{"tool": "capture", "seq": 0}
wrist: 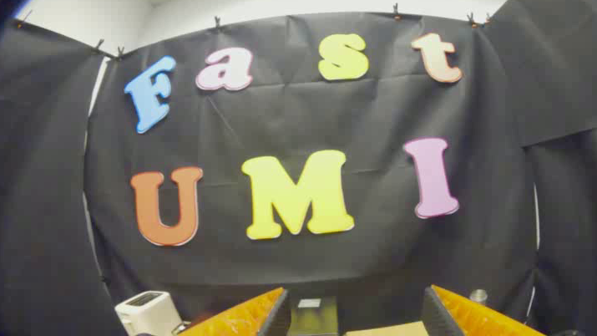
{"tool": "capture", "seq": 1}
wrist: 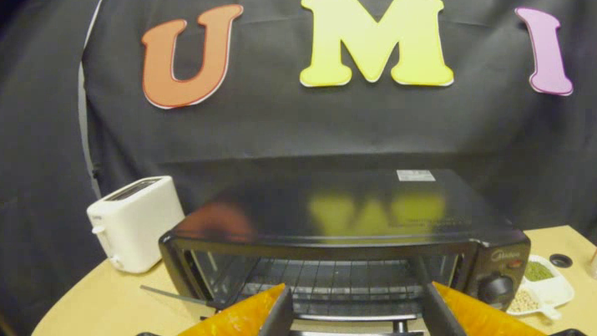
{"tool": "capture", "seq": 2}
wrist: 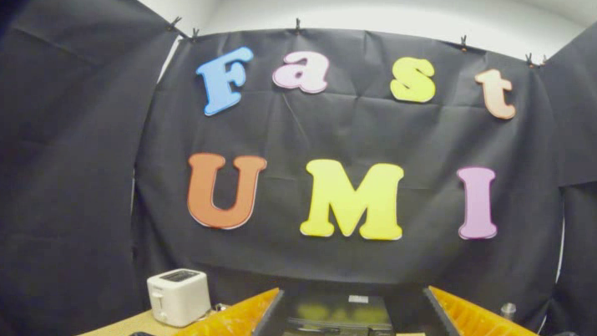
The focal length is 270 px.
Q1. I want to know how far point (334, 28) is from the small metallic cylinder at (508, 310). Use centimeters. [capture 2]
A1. 144.1

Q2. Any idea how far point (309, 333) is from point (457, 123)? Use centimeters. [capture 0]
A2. 86.9

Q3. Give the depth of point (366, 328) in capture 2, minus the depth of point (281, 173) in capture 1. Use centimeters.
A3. -20.3

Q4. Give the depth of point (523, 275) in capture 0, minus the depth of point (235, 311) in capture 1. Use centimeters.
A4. 53.7

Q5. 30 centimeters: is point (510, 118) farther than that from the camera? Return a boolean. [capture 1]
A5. True

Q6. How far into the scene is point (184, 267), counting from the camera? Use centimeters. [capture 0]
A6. 83.3

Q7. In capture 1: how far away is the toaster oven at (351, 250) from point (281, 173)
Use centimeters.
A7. 43.6

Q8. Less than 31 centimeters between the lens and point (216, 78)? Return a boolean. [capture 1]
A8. False

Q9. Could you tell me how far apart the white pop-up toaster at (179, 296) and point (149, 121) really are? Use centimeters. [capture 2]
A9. 83.1

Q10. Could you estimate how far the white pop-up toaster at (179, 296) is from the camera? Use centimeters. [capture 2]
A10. 63.1

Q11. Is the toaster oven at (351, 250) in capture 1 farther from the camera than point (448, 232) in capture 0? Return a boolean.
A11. False

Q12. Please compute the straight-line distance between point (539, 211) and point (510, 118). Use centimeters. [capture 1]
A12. 32.5

